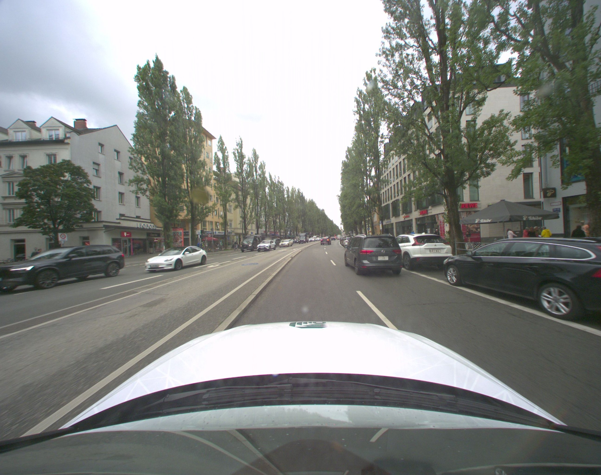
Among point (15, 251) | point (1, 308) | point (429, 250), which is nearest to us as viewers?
point (1, 308)

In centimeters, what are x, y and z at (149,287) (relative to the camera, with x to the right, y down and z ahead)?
(-512, 167, 741)

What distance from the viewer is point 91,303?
222 inches

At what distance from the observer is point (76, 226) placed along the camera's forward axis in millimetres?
25273

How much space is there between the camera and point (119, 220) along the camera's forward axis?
30782 millimetres

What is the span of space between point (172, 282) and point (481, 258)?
9813 millimetres

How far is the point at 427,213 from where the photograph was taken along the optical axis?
108 ft

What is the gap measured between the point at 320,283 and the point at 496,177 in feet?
103

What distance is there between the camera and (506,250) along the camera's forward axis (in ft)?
17.2

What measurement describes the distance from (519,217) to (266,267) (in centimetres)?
1191

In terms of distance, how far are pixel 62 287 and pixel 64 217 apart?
2008cm

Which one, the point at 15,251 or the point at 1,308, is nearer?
the point at 1,308

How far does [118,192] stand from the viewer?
3506 cm

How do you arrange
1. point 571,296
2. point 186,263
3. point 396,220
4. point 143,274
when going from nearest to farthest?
point 571,296
point 143,274
point 186,263
point 396,220

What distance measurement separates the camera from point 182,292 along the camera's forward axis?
6.39m

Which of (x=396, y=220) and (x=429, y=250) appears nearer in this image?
(x=429, y=250)

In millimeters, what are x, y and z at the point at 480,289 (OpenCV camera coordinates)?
(4952, 1477, 6354)

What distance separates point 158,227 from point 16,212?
17.5 m

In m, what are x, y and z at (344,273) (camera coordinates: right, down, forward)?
(1.70, 1.56, 9.64)

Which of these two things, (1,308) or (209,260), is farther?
(209,260)

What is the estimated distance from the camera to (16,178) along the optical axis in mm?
27899

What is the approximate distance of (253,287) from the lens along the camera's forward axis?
21.9 feet

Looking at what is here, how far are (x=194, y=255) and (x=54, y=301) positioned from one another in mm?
8615
